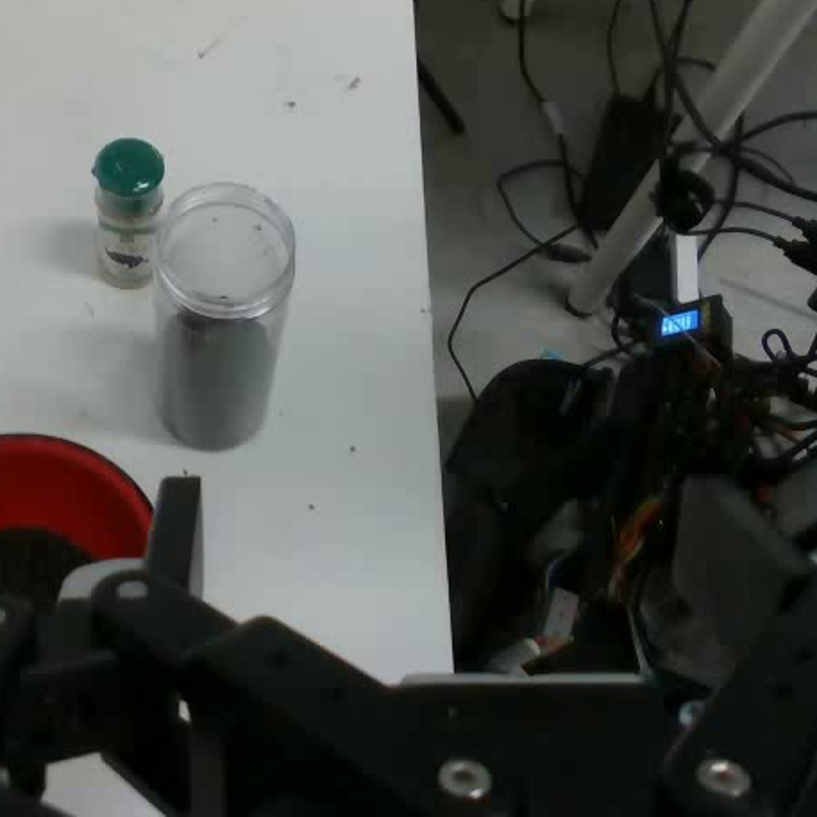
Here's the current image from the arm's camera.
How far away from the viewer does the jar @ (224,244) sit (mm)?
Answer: About 480 mm from the camera.
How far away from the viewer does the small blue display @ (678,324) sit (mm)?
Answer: About 947 mm from the camera.
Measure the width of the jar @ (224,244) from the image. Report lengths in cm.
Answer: Approximately 6.0 cm.
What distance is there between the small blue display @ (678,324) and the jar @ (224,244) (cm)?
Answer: Looks like 60.2 cm.
